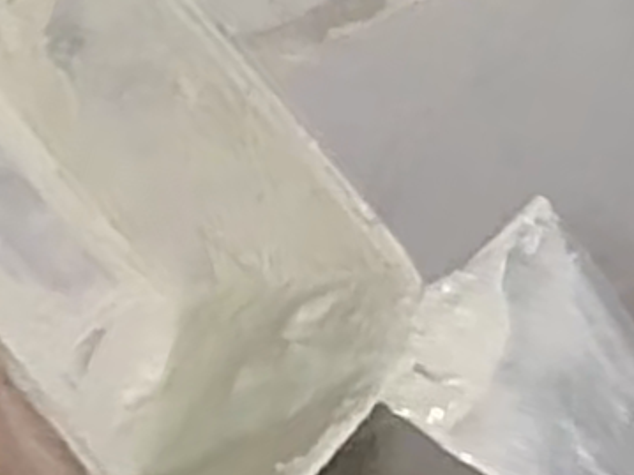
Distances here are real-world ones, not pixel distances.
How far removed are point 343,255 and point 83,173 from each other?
0.09 metres

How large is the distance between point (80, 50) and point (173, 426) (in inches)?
4.50

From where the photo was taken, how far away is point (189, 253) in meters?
0.41

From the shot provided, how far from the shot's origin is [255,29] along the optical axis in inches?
20.10

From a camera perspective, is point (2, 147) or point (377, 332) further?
point (2, 147)

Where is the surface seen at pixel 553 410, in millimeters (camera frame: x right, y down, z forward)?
(65, 47, 373)

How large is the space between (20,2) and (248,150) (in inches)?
3.28

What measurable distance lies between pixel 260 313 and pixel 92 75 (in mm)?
87

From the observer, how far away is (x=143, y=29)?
1.262ft

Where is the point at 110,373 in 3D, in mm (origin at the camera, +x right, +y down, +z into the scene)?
(-60, 40, 395)

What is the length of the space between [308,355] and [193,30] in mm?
97

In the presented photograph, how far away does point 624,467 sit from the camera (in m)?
0.38

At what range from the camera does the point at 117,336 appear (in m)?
0.40

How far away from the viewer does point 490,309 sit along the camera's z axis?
0.38 m

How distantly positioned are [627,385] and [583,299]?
27 mm

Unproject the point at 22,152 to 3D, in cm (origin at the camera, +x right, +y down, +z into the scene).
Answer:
(-9.1, -2.6, 41.1)

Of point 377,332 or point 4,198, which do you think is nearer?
point 377,332

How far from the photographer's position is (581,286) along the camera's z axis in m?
0.38

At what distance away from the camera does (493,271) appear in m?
0.38

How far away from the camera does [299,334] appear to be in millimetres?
375
